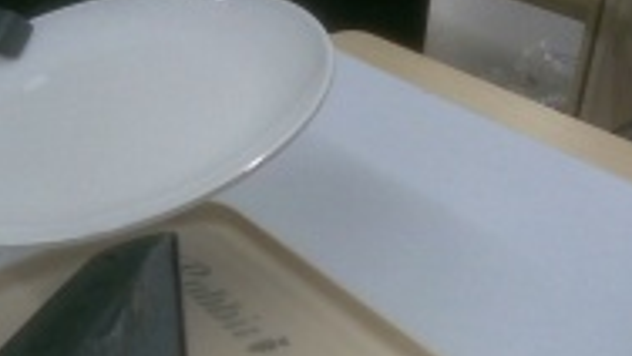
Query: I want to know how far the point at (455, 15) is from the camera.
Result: The point at (455, 15) sits about 98.5 inches away.
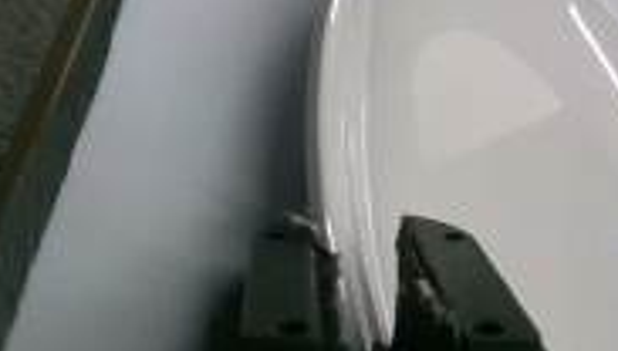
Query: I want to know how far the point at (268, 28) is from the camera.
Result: The point at (268, 28) sits about 5.0 inches away.
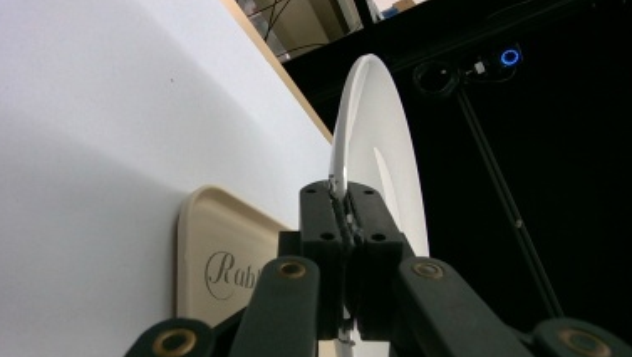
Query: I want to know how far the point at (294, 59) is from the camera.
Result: The point at (294, 59) sits about 57.1 inches away.
